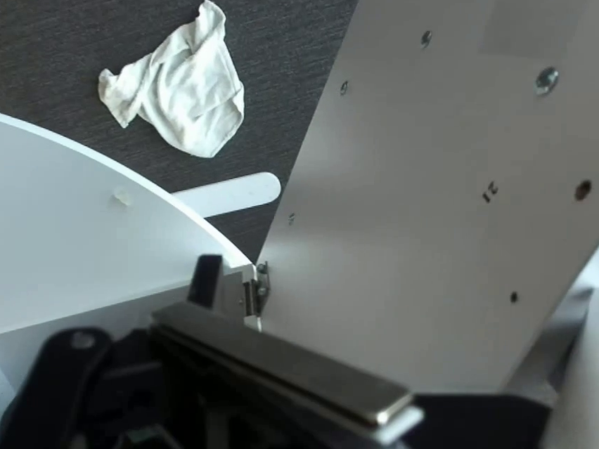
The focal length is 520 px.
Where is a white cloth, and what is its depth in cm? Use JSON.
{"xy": [186, 86], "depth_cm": 117.1}
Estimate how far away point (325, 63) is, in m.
1.189
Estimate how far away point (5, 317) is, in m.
0.527
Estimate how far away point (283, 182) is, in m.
1.312
